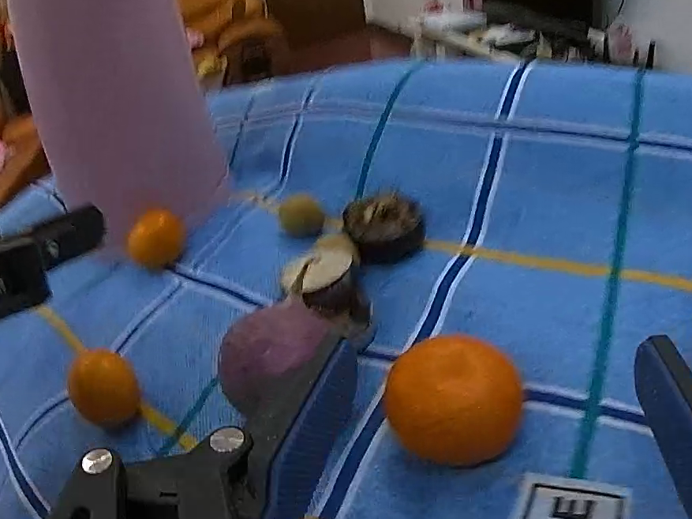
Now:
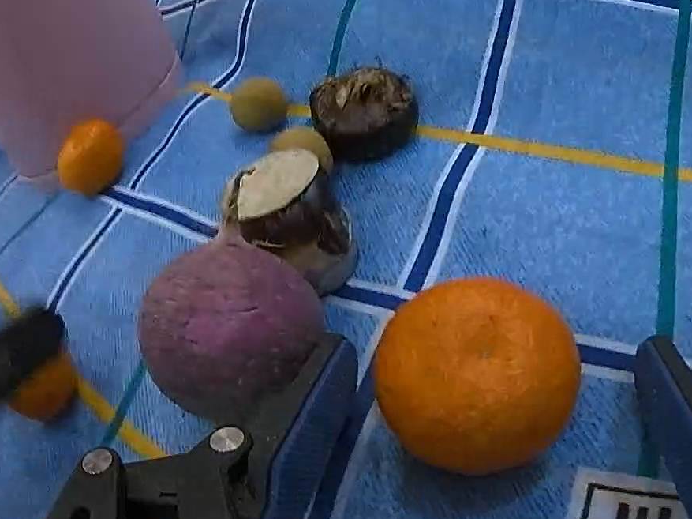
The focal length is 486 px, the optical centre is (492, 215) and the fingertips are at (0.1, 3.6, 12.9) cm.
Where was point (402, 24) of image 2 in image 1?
[413, 160]
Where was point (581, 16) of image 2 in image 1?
[552, 155]
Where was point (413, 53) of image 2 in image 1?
[422, 183]
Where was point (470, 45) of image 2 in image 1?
[466, 178]
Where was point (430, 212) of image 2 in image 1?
[431, 300]
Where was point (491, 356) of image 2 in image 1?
[461, 377]
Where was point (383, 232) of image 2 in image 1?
[395, 312]
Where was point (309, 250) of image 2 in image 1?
[344, 318]
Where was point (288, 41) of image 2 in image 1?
[323, 164]
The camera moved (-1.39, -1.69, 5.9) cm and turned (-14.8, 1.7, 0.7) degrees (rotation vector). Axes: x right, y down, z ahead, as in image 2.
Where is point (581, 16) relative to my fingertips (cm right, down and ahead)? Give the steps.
Same point in image 1: (552, 155)
Lens distortion: too large to triangulate
Depth ≈ 19.7 cm
Right of the camera ≈ 3.9 cm
Down from the camera ≈ -8.7 cm
Offset = (right, down, depth) − fingertips = (3.9, -8.7, 19.7) − (0.1, 3.6, 12.9) = (3.8, -12.3, 6.8) cm
Is that point where the fingertips would close? no
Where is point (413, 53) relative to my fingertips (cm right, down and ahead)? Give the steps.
Same point in image 1: (422, 183)
Lens distortion: too large to triangulate
Depth ≈ 20.9 cm
Right of the camera ≈ -3.6 cm
Down from the camera ≈ -7.3 cm
Offset = (right, down, depth) − fingertips = (-3.6, -7.3, 20.9) − (0.1, 3.6, 12.9) = (-3.7, -10.9, 8.0) cm
Is that point where the fingertips would close? no
